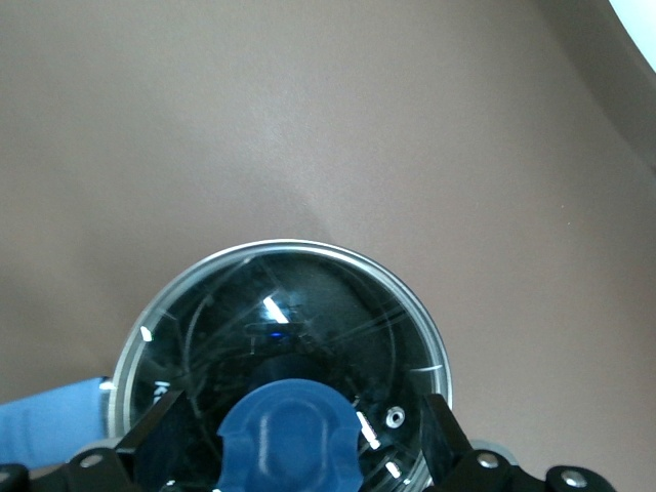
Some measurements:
From the camera's point of view, which is nearer: pixel column 216, row 452 or pixel column 294, row 150? Answer in a sentence.
Pixel column 216, row 452 is nearer the lens.
distance from camera to pixel column 183, row 469? Answer in a sentence.
Pixel column 183, row 469 sits about 18.6 centimeters away.
How far away from the viewer does pixel column 220, row 146 sit? Tell me briefly.
27.9 centimeters from the camera.
Judging by depth only, is pixel column 533, row 341 nearer to the viewer than pixel column 56, row 175? Return a boolean.
false
camera to pixel column 479, row 95 distance pls
Answer in a sentence.
I'd say 29.7 centimeters.
